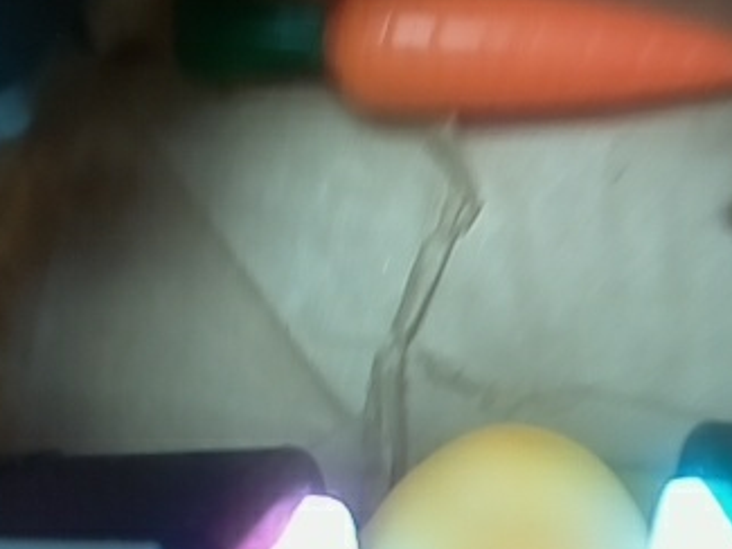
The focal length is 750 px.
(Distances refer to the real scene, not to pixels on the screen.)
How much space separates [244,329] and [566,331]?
75mm

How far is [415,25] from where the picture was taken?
0.16 meters

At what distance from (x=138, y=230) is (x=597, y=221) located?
0.358 ft

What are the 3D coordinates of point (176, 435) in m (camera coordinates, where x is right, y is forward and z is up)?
(-0.044, 0.180, -0.037)

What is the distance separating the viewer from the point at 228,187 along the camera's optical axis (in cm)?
18.2

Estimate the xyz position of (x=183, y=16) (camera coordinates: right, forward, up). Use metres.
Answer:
(-0.043, 0.174, 0.059)

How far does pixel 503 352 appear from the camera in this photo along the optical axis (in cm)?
17.0

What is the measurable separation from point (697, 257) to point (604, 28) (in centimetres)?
5.7

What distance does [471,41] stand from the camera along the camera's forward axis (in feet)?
0.54

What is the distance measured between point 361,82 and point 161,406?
0.289 feet

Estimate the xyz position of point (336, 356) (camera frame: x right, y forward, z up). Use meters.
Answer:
(-0.007, 0.175, -0.019)

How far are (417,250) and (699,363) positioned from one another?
0.07m

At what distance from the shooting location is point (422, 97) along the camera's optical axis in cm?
16.9

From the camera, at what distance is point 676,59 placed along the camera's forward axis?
159 mm

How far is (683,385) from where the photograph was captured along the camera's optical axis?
163mm

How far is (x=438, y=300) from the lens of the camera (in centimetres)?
17.2

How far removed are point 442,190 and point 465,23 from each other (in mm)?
38

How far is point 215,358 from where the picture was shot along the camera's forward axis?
0.18 meters
